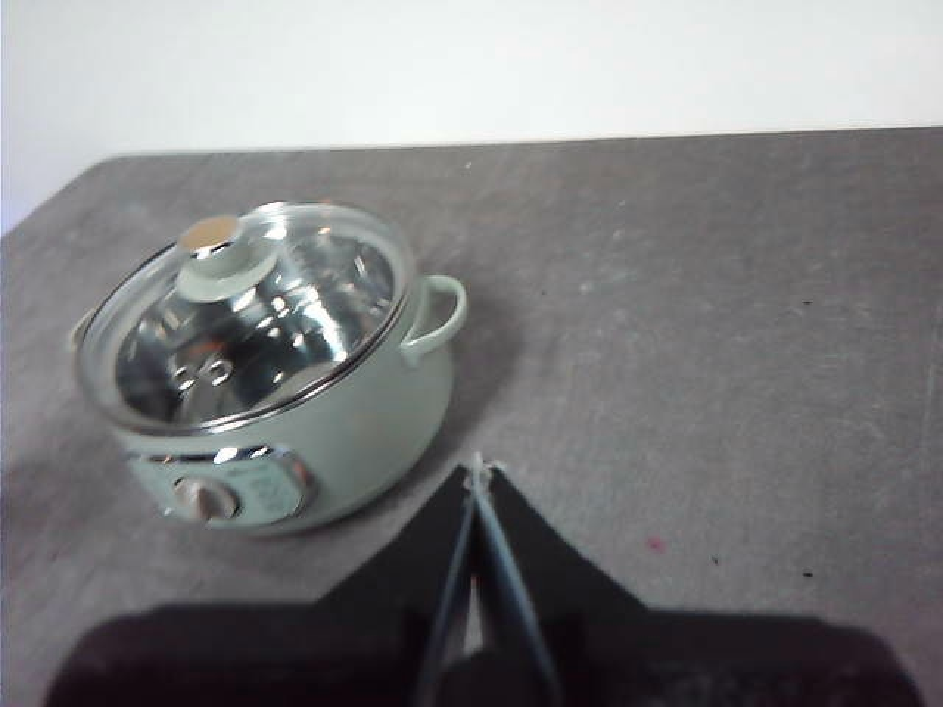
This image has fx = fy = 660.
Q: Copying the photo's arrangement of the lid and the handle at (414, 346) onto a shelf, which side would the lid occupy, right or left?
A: Left
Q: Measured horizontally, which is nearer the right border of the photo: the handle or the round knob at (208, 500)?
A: The handle
